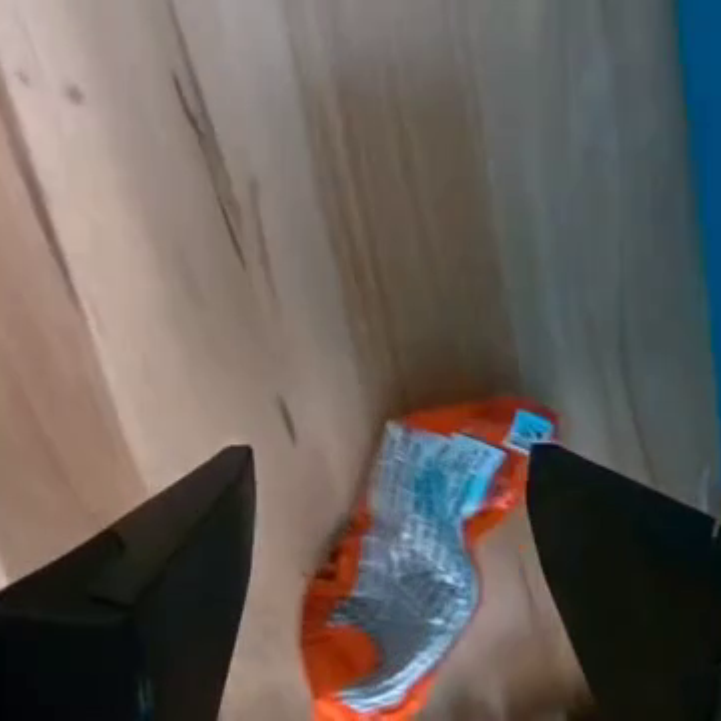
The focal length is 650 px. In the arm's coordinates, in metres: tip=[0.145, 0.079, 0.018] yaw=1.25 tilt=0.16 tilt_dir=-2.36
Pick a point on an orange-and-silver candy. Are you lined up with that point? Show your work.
Orange-and-silver candy: at (411, 545)
Going straight down, the gripper lands at: (407, 429)
Offset right in the picture ≈ 0.002 m
Offset up in the picture ≈ -0.022 m
Picture right, in the arm's axes = (cos(yaw), sin(yaw)) = (cos(1.25), sin(1.25)) = (0.315, 0.949)
Picture up, in the arm's axes = (-sin(yaw), cos(yaw)) = (-0.949, 0.315)
Move = offset right × picture right + offset up × picture up = 0.002 × (0.315, 0.949) + (-0.022) × (-0.949, 0.315) = (0.022, -0.005) m
New position = tip + move = (0.145, 0.079) + (0.022, -0.005) = (0.167, 0.074) m
Distance to move = √(0.022² + (-0.005)²) = 0.023 m
Lined up (within 0.02 m)? 0.023 ≥ 0.02, so no
